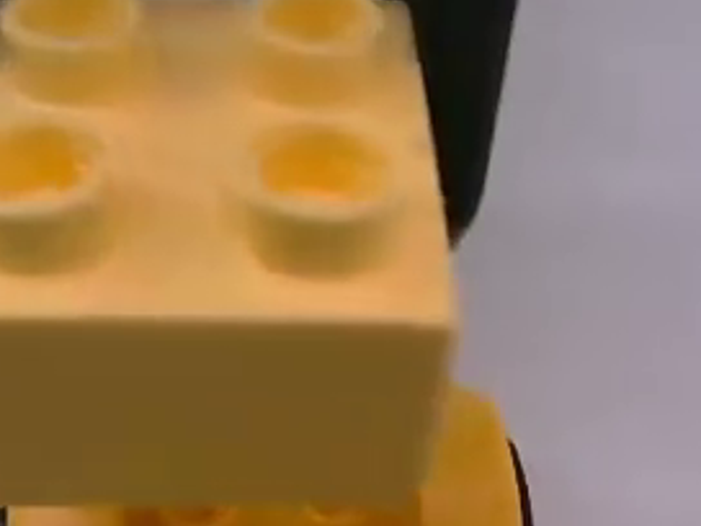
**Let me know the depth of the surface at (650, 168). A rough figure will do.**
8 in.

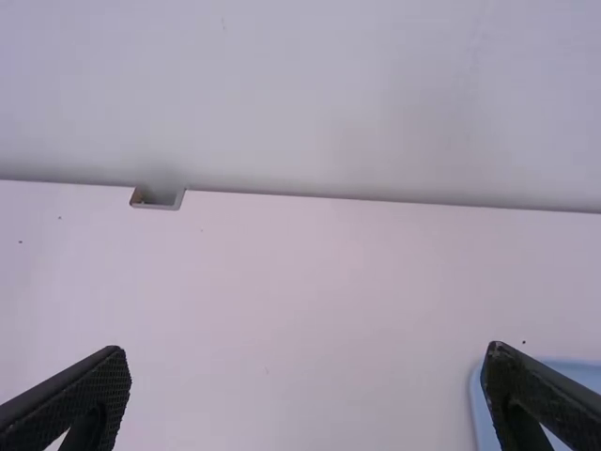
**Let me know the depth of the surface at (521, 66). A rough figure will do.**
12 in.

